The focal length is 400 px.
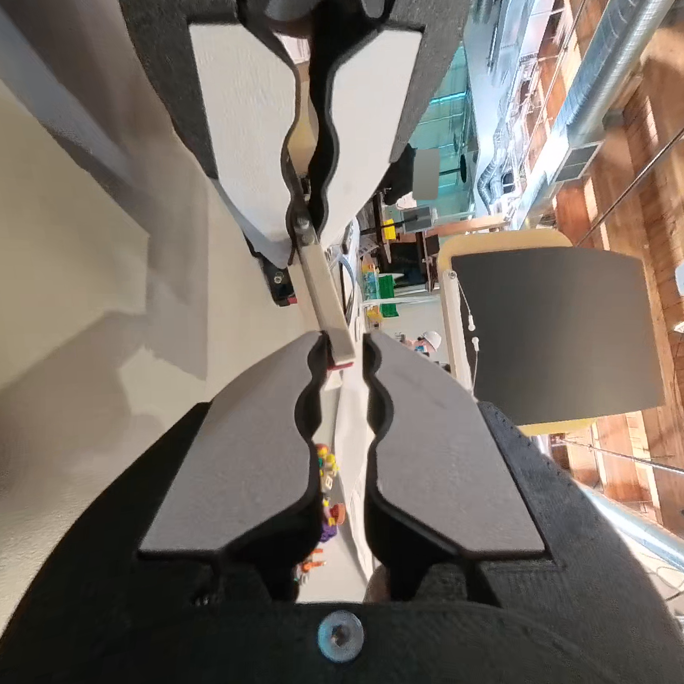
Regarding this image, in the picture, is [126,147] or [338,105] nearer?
[338,105]

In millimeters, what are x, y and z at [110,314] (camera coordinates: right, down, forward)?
(-78, -9, 136)

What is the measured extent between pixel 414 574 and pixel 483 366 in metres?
0.593

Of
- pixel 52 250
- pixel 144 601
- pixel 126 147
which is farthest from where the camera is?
pixel 126 147

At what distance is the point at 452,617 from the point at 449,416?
0.150ft

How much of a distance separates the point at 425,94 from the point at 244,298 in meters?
0.151

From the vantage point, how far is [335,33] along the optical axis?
123 millimetres

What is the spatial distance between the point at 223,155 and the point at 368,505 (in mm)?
112

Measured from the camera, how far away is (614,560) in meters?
0.060

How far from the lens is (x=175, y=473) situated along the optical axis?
76 millimetres

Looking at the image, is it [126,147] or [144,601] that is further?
[126,147]

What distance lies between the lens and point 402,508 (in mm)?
69

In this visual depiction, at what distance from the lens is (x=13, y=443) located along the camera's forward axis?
9.8 centimetres

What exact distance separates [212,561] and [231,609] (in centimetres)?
1.2

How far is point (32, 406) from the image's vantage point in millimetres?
105

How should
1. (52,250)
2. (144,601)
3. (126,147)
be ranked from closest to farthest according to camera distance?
(144,601), (52,250), (126,147)

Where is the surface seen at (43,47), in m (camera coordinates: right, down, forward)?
(-0.091, -0.089, 0.128)

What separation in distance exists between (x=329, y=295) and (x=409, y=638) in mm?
117

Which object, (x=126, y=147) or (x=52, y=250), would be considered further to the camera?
(x=126, y=147)

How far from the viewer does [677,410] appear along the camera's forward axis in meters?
3.890

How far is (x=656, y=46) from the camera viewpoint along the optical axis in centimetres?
336.0

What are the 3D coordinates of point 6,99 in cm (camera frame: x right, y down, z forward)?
(-9.1, -6.5, 11.3)

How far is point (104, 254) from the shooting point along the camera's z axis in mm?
139
